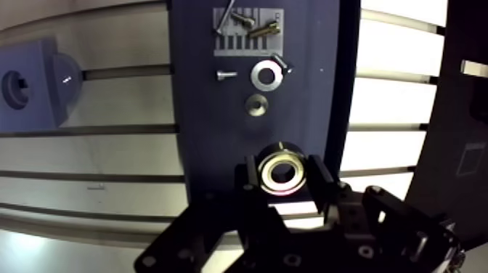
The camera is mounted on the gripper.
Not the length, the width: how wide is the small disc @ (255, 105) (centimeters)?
Roughly 1.7cm.
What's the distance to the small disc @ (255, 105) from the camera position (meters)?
Roughly 0.213m from the viewpoint.
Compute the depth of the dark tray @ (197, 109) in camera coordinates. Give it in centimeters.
Its depth is about 21.4cm.
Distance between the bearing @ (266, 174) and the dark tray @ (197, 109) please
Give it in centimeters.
7.8cm
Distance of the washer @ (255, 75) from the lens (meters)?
Depth: 0.200m.
